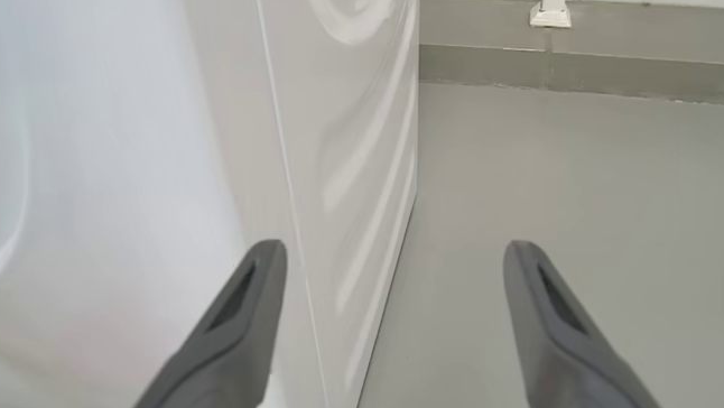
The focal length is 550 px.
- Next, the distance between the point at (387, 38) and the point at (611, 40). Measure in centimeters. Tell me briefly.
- It's about 71.5 centimeters.
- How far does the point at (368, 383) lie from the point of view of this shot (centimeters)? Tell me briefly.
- Around 54.9 centimeters.
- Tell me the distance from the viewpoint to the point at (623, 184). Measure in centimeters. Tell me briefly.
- About 79.3 centimeters from the camera.
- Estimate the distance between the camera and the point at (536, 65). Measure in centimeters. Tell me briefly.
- That's 100.1 centimeters.
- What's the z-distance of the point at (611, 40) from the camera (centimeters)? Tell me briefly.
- Roughly 100.4 centimeters.
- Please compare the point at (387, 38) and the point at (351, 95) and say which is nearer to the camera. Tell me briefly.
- The point at (351, 95) is closest.
